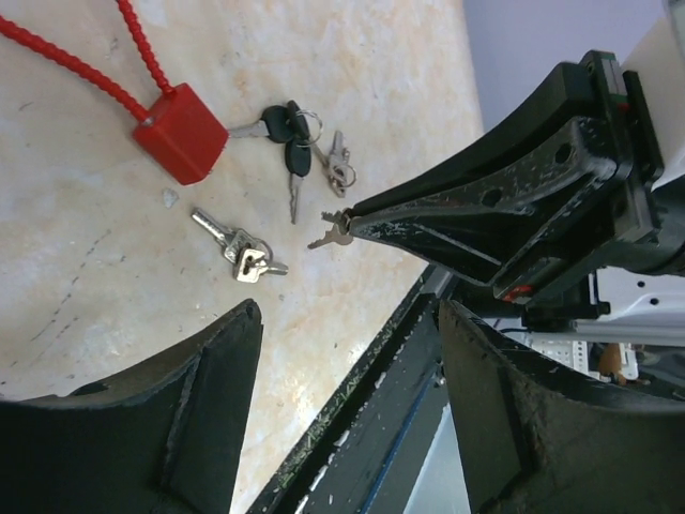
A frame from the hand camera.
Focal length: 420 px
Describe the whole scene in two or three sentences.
A pale, scuffed tabletop holds a red lock with a red beaded shackle and several bunches of keys, some with black heads. A black robot gripper reaches in from the right with small keys at its tip, while the dark fingers of another gripper frame the bottom of the view. Beyond the table's dark edge, parts of white and black equipment are visible.
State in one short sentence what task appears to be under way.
A robot gripper seems to be picking up or placing small keys on a table.
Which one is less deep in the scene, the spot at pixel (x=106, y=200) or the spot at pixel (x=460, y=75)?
the spot at pixel (x=106, y=200)
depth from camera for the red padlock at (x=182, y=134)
approximately 177 millimetres
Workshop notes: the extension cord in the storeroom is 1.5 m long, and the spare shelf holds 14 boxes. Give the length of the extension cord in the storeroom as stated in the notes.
1.5 m
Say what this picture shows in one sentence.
A black robot gripper holds small keys above a pale tabletop where more keys and a red padlock lie.
